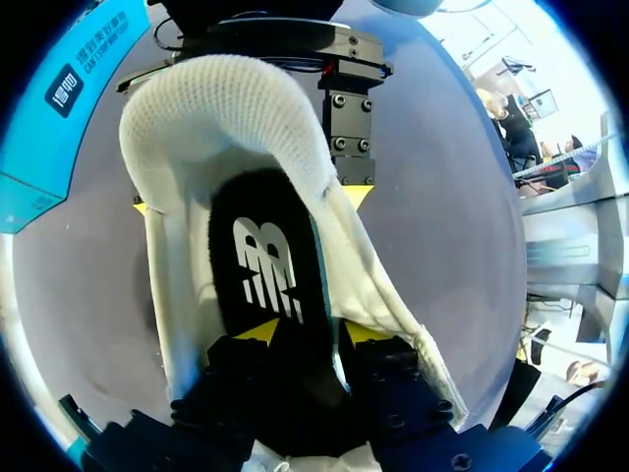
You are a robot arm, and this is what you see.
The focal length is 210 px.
1. What is the distance between the camera and the insole at (260,266)? In meters, please. Reply in plain English.
About 0.108 m from the camera.
2. Length of the straight line joining the surface at (433,158) and the insole at (260,266)? In meters, please. Reply in plain English.
Looks like 0.196 m.
3. The surface at (199,253) vs the surface at (411,200), which is nearer the lens? Reply in plain English.
It looks like the surface at (199,253) is nearer.
4. Out of the surface at (449,141) and the surface at (329,295), which is closer in? Reply in plain English.
The surface at (329,295), I think.
5. Less than 0.3 m from the camera: is that where the surface at (433,158) is?
Yes
6. How far away from the viewer does the surface at (416,120) sit? In meters, please. Reply in plain English.
Close to 0.179 m.
7. What distance is the surface at (248,249) from the camera at? In meters, please. Reply in plain English.
Its depth is about 0.106 m.
8. Determine the distance from the surface at (199,253) to the surface at (449,141). In meters, please. Reply in plain English.
About 0.272 m.
